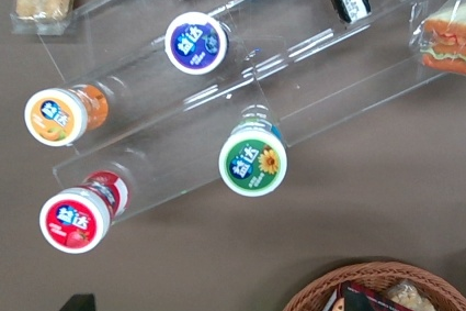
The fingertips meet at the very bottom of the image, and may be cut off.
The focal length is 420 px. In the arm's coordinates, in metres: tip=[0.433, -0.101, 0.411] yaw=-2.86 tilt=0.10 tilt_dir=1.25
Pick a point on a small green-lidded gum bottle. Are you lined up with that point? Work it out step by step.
Small green-lidded gum bottle: pixel (254, 162)
Where the gripper would land: (252, 168)
Offset right in the image: about 0.002 m
Offset up in the image: about 0.006 m
Image right, in the arm's axes = (cos(yaw), sin(yaw)) = (cos(-2.86), sin(-2.86)) = (-0.961, -0.278)
Image up, in the arm's axes = (-sin(yaw), cos(yaw)) = (0.278, -0.961)
Move = offset right * image right + offset up * image up = 0.002 * (-0.961, -0.278) + 0.006 * (0.278, -0.961) = (0.000, -0.006) m
Goal = tip + move = (0.433, -0.101) + (0.000, -0.006) = (0.433, -0.107) m
Length of the move = sqrt(0.000^2 + (-0.006)^2) = 0.006 m
Lined up (within 0.02 m)? 0.006 < 0.02, so yes
